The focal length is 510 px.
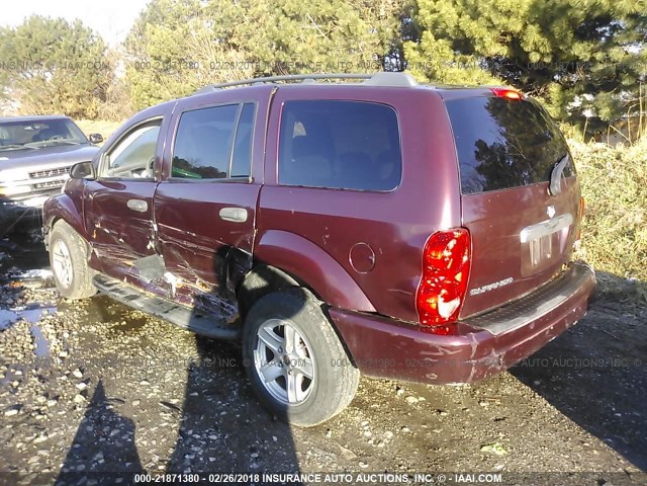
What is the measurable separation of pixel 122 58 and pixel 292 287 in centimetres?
2834

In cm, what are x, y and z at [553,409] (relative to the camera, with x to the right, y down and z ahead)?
(147, 106, 329)

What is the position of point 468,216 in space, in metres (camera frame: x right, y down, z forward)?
(0.70, -0.13, 2.49)

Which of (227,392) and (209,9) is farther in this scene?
(209,9)

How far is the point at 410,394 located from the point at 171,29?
1915cm

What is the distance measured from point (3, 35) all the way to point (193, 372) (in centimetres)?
3339

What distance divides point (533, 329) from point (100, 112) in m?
29.1

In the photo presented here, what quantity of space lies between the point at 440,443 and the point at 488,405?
568mm

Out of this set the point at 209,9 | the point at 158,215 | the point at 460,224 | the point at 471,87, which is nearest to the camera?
the point at 460,224

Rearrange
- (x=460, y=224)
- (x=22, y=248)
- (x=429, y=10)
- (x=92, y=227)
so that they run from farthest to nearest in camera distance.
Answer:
(x=429, y=10) > (x=22, y=248) > (x=92, y=227) > (x=460, y=224)

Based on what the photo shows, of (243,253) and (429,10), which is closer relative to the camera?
(243,253)

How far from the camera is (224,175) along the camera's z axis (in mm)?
3400

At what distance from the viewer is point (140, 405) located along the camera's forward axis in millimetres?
3309

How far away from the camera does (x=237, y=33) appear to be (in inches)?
642

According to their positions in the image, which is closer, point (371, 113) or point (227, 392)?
point (371, 113)

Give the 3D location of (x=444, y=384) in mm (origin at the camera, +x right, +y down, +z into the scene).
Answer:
(604, 705, 2574)

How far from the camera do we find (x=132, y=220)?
162 inches

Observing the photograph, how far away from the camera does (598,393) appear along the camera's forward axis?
3459mm

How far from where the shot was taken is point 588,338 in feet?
13.8

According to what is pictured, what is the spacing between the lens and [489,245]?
2.59 meters

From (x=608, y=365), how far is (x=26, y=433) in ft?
12.9

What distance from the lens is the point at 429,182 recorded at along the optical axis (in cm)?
247

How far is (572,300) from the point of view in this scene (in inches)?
123
